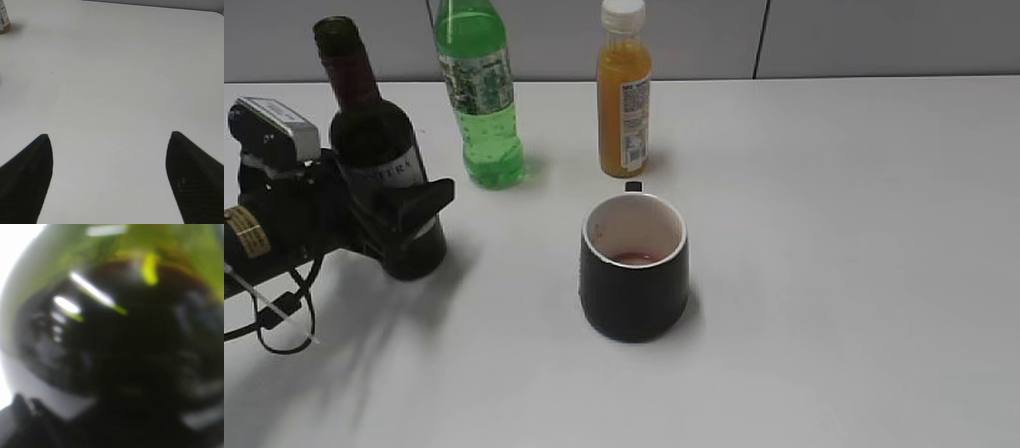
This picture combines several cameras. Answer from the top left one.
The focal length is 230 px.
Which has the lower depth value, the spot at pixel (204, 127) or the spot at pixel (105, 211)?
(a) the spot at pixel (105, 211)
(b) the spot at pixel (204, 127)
(a)
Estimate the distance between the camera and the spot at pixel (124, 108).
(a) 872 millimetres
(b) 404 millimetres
(b)
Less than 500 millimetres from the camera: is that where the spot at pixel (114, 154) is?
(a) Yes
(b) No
(a)
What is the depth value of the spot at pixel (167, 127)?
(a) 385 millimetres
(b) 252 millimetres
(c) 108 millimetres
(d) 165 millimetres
(a)
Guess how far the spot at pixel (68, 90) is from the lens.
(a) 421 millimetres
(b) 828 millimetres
(a)
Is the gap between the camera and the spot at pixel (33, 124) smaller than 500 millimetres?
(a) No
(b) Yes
(b)
